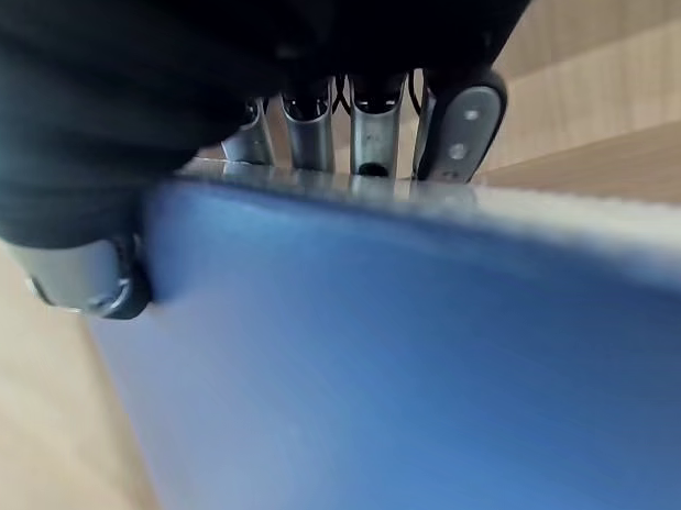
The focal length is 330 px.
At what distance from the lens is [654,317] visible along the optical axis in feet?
0.119

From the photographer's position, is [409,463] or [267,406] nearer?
[409,463]

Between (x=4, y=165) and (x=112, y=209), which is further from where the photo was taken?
(x=112, y=209)

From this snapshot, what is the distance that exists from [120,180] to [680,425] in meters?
0.094

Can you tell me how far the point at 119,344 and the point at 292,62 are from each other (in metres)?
0.130

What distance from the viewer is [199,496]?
0.427 feet

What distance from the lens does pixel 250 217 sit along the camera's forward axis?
0.214 feet

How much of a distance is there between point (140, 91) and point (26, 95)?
0.014 meters

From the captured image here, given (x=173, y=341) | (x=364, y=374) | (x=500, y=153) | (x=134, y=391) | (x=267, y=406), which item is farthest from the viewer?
(x=500, y=153)

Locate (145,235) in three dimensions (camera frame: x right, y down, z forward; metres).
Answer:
(-0.054, -0.005, 0.091)

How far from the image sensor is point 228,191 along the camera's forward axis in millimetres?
69

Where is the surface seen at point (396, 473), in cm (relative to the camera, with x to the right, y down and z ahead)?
(1.1, 4.3, 6.4)

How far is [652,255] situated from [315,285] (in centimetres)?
4.6

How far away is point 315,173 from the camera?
0.273ft

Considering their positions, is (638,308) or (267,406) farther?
(267,406)

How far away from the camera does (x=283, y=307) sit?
6.8 centimetres

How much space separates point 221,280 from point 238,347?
0.71 inches

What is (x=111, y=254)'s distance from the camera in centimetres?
8.6

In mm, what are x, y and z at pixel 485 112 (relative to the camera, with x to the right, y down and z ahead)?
(32, -31, 75)

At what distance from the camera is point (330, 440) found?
0.233 ft

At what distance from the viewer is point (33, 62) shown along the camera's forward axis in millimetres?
41

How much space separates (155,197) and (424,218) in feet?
0.223

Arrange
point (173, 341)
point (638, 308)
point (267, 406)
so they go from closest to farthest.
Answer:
point (638, 308), point (267, 406), point (173, 341)
